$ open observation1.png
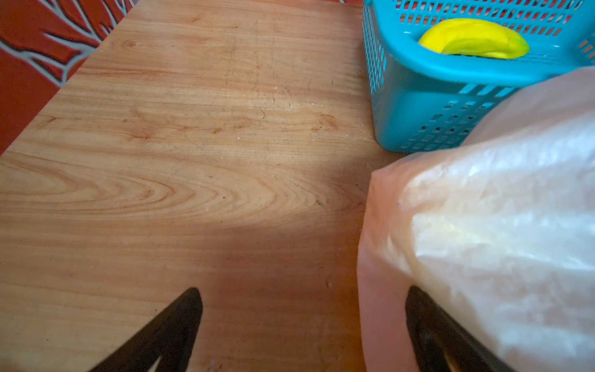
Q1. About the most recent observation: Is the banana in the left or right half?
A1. right

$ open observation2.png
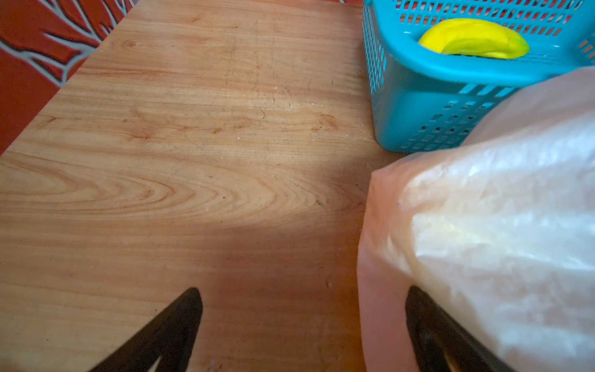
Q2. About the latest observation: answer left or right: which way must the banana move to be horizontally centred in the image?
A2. left

